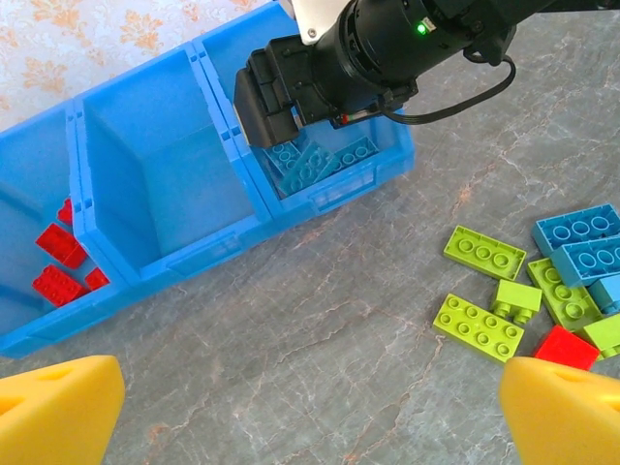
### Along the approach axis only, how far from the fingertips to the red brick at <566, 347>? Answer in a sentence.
The gripper's remaining advance to be level with the red brick at <566, 347> is 15.0 cm.

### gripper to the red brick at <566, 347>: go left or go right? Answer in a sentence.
To reach the red brick at <566, 347>, the hand has to go right.

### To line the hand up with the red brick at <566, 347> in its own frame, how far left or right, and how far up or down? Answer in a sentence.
To line the gripper up with the red brick at <566, 347> in its own frame, it should move 19.1 cm to the right and 12.7 cm down.

